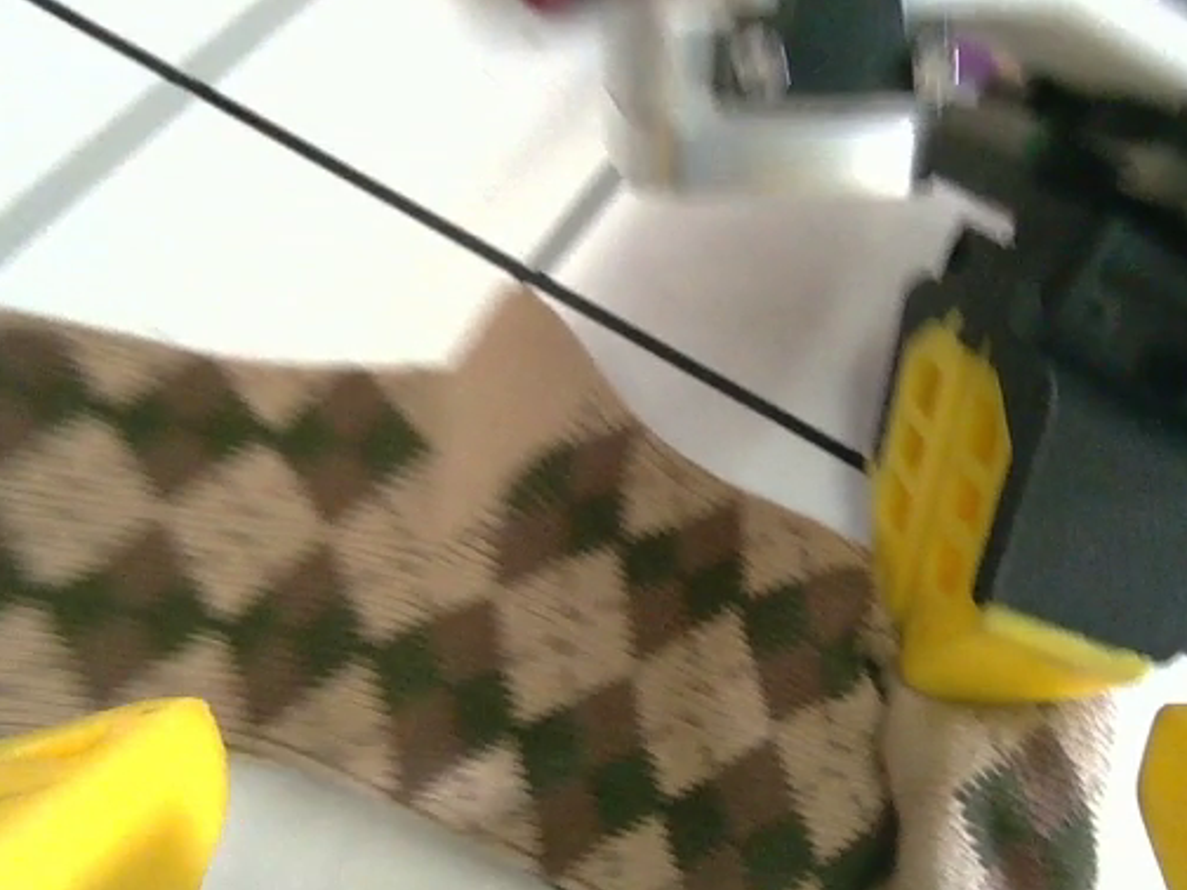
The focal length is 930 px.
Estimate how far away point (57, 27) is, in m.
0.228
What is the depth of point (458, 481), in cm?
18.7
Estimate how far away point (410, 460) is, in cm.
18.9
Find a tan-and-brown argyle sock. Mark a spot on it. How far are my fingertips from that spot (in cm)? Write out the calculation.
Where the fingertips would meet: pixel (683, 749), depth ≈ 9.4 cm
Tan-and-brown argyle sock: pixel (451, 592), depth ≈ 17.8 cm
Ahead = object depth - fingertip depth = 17.8 - 9.4 = 8.4 cm
Right of the fingertips ≈ -4.3 cm
Down from the fingertips ≈ 0.0 cm
Distance = √(ahead² + right² + down²) = √(8.4² + (-4.3)² + 0.0²) = 9.4 cm
